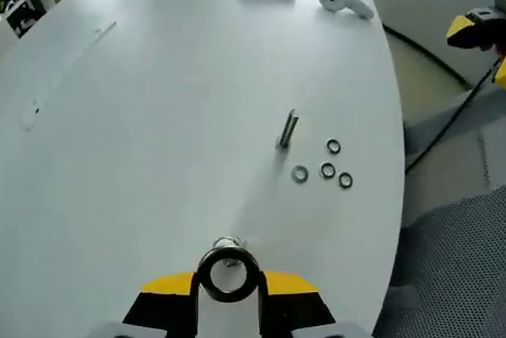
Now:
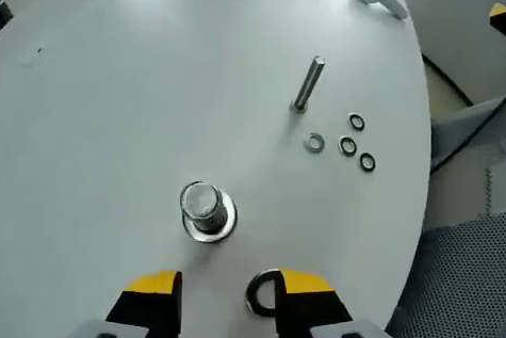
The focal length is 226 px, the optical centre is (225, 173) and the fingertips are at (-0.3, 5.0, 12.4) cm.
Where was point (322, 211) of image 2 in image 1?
[311, 230]
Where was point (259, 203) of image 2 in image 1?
[260, 233]
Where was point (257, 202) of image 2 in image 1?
[258, 232]
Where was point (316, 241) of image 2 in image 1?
[308, 255]
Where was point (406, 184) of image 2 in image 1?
[381, 192]
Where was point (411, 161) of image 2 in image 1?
[384, 171]
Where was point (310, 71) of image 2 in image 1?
[288, 121]
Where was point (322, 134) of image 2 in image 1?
[305, 165]
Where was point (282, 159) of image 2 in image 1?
[274, 193]
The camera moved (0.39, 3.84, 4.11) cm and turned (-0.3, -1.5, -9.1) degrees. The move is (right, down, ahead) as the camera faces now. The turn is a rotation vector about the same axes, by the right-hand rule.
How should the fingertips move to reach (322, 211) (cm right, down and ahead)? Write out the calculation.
In image 1: (311, 230)
Lens distortion: too large to triangulate
Depth ≈ 16.3 cm
Right of the camera ≈ 7.5 cm
Down from the camera ≈ 3.0 cm
Offset = (right, down, depth) - fingertips = (7.5, 3.0, 16.3) - (-0.3, 5.0, 12.4) = (7.8, -2.0, 3.9) cm
Between the fingers? no
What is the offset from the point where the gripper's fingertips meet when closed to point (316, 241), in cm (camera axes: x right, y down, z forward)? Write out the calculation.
In image 1: (308, 255)
Lens distortion: too large to triangulate
Depth ≈ 15.5 cm
Right of the camera ≈ 6.9 cm
Down from the camera ≈ 5.1 cm
Offset = (right, down, depth) - fingertips = (6.9, 5.1, 15.5) - (-0.3, 5.0, 12.4) = (7.2, 0.1, 3.1) cm
Between the fingers? no
